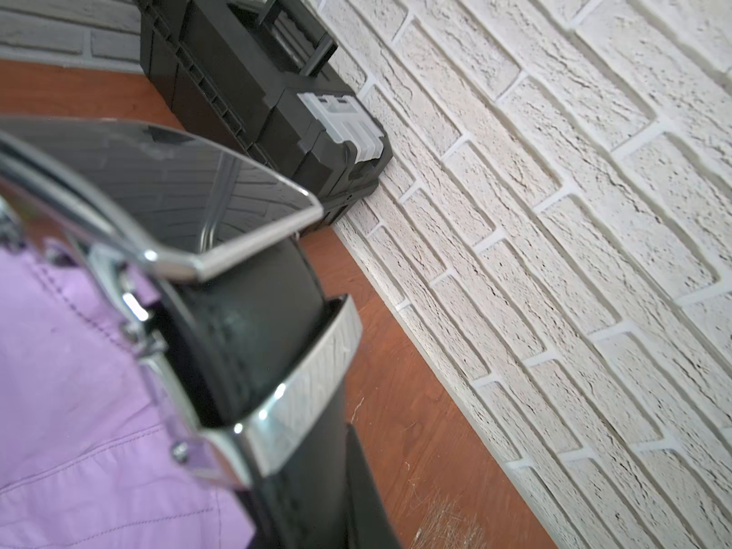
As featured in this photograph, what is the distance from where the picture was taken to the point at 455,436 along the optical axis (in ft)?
1.679

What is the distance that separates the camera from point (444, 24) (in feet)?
1.335

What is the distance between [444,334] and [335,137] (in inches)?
14.14

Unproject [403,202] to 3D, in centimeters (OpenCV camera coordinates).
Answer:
(5.7, -11.1, 51.8)

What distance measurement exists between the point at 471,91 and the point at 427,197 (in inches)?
5.54

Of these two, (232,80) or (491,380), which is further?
(491,380)

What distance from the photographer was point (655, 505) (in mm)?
483

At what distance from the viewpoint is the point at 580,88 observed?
36.9 cm

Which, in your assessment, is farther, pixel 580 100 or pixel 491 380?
pixel 491 380

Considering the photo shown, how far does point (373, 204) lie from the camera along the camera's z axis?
1.793 ft

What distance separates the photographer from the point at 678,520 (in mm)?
474

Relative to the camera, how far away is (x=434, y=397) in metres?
0.524

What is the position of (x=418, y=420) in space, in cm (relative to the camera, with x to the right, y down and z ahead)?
(7.5, 20.3, 47.8)

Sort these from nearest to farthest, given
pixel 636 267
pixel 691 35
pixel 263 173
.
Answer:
1. pixel 263 173
2. pixel 691 35
3. pixel 636 267

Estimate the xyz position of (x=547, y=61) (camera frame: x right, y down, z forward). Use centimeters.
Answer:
(20.2, -22.4, 37.3)

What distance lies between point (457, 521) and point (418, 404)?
0.140 metres

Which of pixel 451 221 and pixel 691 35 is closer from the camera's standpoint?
pixel 691 35

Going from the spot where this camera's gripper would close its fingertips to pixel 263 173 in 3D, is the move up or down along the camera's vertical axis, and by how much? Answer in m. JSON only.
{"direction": "up", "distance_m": 0.074}

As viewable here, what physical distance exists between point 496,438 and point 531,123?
47.0 cm

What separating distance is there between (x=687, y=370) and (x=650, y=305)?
0.270 ft

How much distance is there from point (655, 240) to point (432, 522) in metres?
0.405

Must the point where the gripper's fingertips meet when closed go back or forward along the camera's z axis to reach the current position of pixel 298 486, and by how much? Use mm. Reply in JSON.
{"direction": "back", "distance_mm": 34}

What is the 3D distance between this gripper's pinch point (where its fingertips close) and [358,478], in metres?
0.025

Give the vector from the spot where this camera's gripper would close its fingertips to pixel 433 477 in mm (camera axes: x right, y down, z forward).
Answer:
(102, 212, 350)

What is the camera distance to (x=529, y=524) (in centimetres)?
51.6

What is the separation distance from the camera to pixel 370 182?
0.489 m

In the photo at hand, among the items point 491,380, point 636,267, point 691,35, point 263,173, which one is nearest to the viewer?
point 263,173
